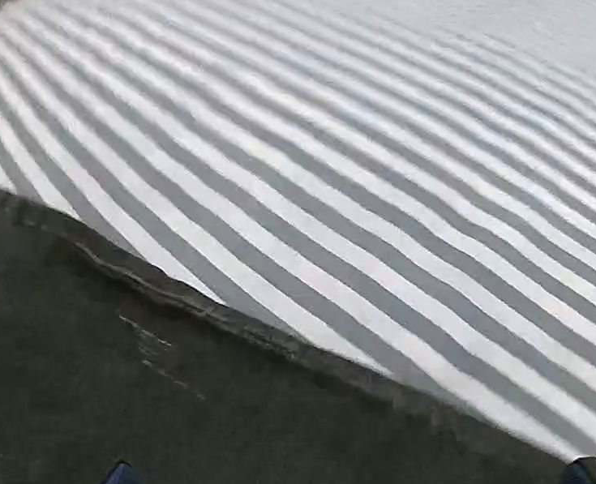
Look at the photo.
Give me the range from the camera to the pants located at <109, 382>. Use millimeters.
180
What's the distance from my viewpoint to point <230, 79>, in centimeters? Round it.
28
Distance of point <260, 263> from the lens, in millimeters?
209
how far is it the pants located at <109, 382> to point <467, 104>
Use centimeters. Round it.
23
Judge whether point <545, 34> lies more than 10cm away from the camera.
Yep.
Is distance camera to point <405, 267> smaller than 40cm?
Yep.
